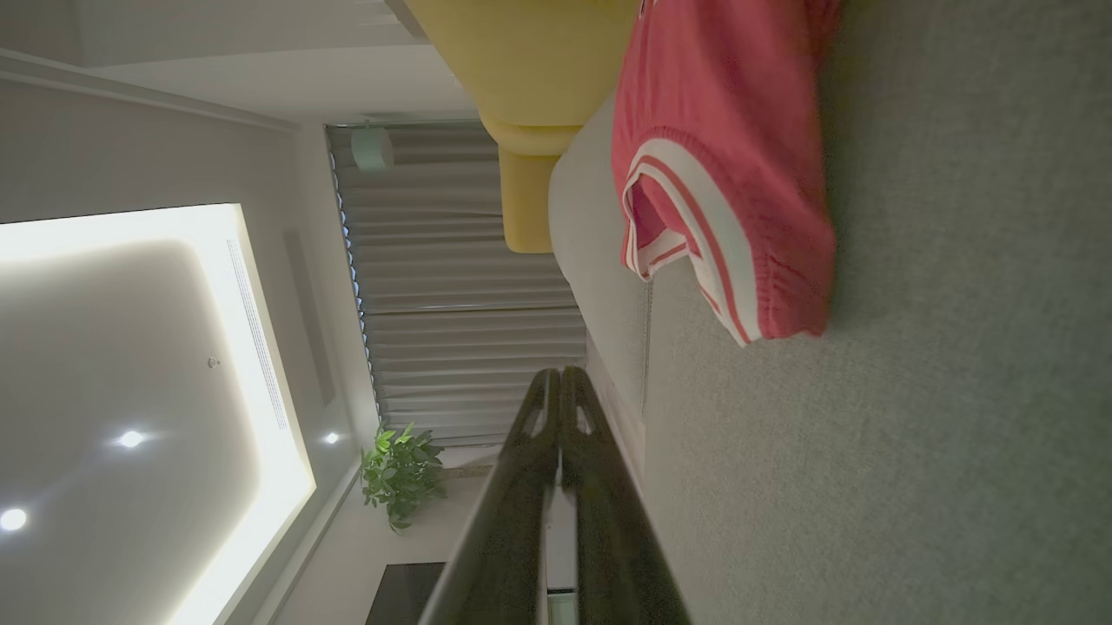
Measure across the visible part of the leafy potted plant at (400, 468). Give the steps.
Real span ≈ 78.1 cm
Opposite edges: (397, 431), (407, 526)
Span in the image = sqrt((407 - 397)^2 + (526 - 431)^2) = 96 px
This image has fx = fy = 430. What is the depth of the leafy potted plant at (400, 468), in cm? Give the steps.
Distance from the camera = focal length * real span / span in the image = 430 * 78.1 / 96 = 349.8 cm
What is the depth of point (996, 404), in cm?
10.6
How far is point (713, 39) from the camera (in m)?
0.14
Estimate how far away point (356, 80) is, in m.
2.00
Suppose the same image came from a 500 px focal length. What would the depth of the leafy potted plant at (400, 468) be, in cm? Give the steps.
Distance from the camera = focal length * real span / span in the image = 500 * 78.1 / 96 = 406.8 cm
